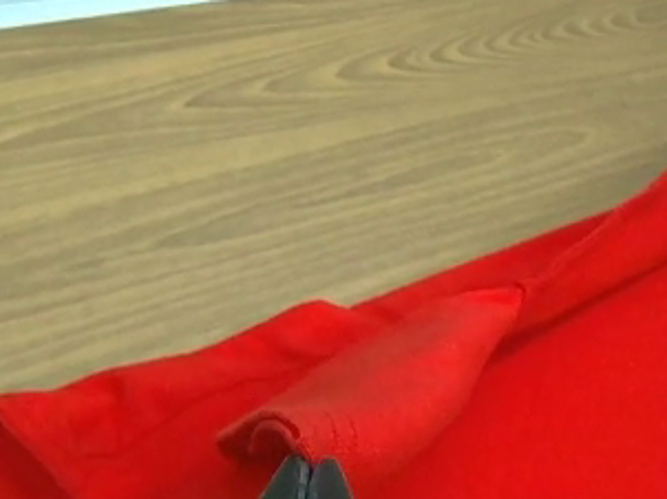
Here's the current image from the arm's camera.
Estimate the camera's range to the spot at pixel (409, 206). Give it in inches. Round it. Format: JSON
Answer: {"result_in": 18}
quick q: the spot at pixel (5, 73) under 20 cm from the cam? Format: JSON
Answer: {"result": false}
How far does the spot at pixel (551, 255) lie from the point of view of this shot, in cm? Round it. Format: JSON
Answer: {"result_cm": 47}
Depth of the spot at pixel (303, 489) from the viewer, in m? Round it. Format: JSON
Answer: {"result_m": 0.12}
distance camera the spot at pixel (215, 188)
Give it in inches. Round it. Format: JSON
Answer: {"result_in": 17}
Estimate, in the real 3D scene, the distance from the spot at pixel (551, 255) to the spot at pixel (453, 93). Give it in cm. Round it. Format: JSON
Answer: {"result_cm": 12}
